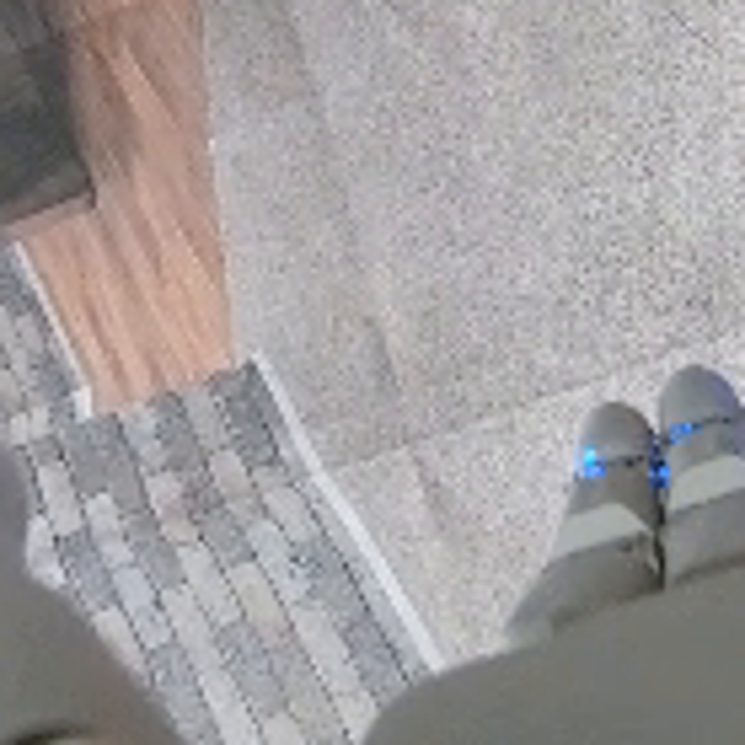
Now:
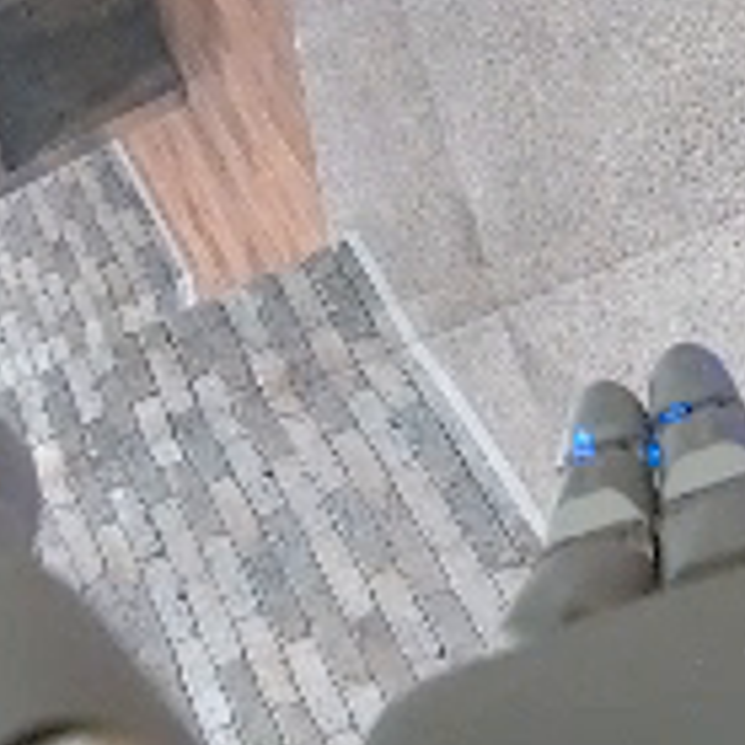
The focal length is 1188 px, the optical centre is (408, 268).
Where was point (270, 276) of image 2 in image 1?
[172, 393]
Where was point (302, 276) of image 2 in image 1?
[205, 396]
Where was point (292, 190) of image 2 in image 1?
[199, 306]
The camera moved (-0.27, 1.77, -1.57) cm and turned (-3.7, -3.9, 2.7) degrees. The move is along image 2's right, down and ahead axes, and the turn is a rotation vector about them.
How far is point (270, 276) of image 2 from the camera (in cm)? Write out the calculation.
Same point in image 1: (172, 393)
Lens distortion: small, but non-square pixels can throw off triangulation
Estimated depth ≈ 55.4 cm
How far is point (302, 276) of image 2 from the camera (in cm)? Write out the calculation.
Same point in image 1: (205, 396)
Lens distortion: small, but non-square pixels can throw off triangulation
Estimated depth ≈ 54.8 cm
